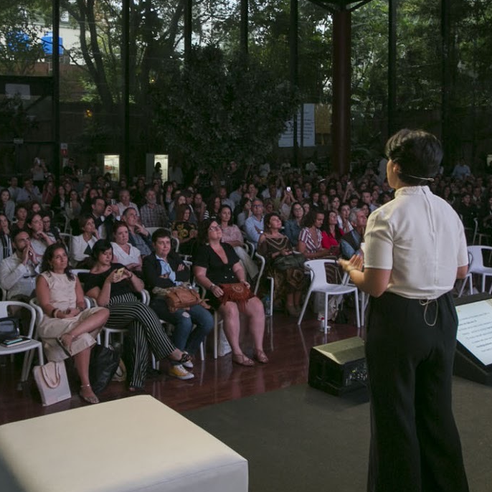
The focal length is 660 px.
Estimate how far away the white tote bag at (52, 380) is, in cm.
434.0
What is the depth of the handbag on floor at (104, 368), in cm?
446.9
